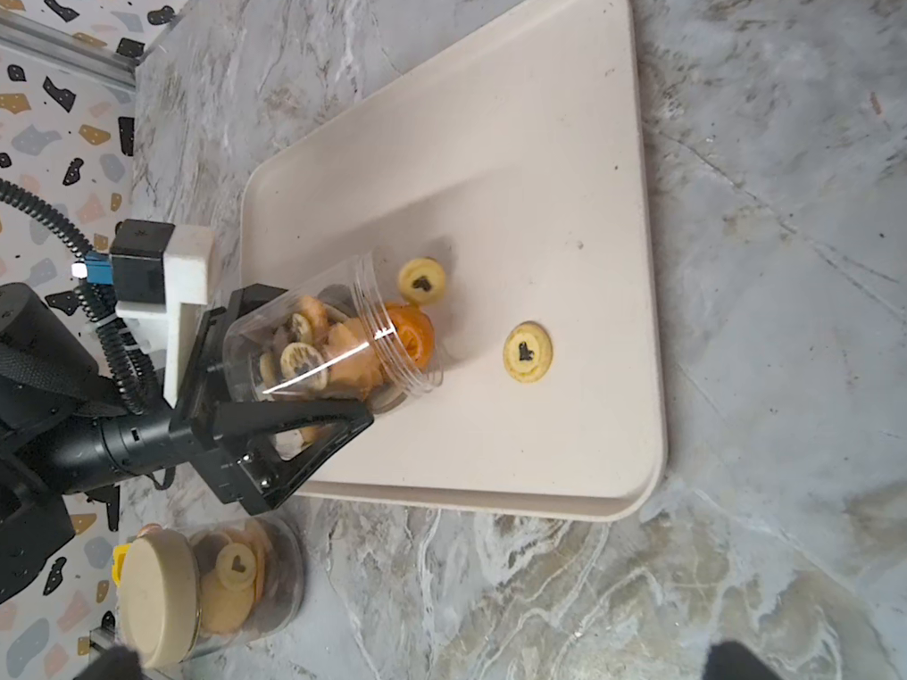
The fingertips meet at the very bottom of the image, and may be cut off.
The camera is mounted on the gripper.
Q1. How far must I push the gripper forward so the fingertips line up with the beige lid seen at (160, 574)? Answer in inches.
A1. ~8.7 inches

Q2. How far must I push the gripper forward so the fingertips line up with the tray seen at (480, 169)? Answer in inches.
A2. ~12.1 inches

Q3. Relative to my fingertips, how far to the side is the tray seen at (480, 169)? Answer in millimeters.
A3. Right 31 millimeters

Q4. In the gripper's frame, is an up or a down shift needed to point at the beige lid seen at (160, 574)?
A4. Down

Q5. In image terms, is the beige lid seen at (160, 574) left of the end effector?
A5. Yes

